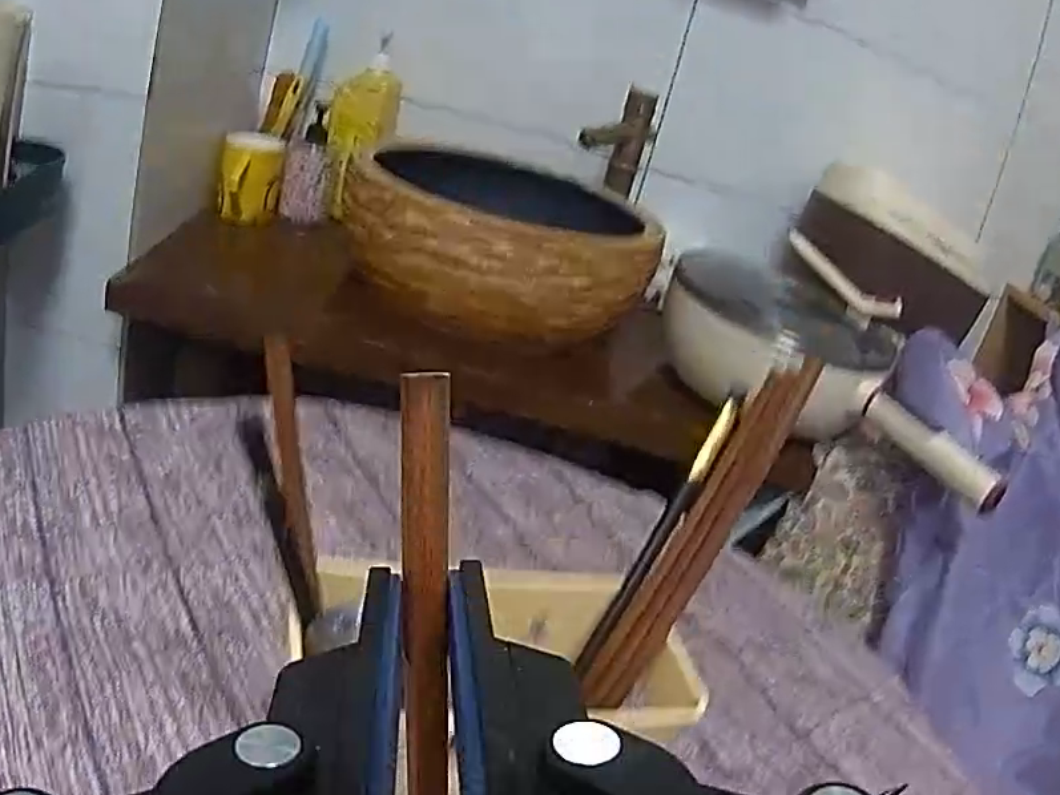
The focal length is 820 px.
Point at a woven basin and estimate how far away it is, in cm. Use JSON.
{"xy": [502, 251], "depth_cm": 79.8}
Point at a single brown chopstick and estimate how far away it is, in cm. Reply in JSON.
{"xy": [422, 497], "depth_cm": 12.5}
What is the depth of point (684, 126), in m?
1.13
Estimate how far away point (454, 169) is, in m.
1.07
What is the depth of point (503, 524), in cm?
59.6
